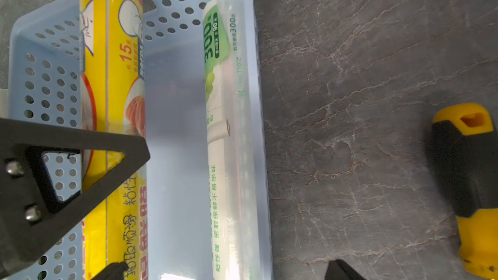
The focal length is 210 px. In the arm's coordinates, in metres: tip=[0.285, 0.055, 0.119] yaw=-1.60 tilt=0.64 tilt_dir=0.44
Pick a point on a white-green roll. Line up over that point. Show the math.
White-green roll: at (224, 173)
Going straight down, the gripper lands at: (254, 239)
Gap right in the picture ≈ -0.023 m
Gap up in the picture ≈ 0.048 m
Picture right, in the arm's axes = (cos(yaw), sin(yaw)) = (cos(-1.60), sin(-1.60)) = (-0.029, -1.000)
Picture up, in the arm's axes = (-sin(yaw), cos(yaw)) = (1.000, -0.029)
Move = gap right × picture right + gap up × picture up = -0.023 × (-0.029, -1.000) + 0.048 × (1.000, -0.029) = (0.049, 0.022) m
Target = tip + move = (0.285, 0.055) + (0.049, 0.022) = (0.334, 0.077) m
Length of the move = √(0.049² + 0.022²) = 0.054 m
Lined up to begin with (within 0.02 m)? 0.054 ≥ 0.02, so no
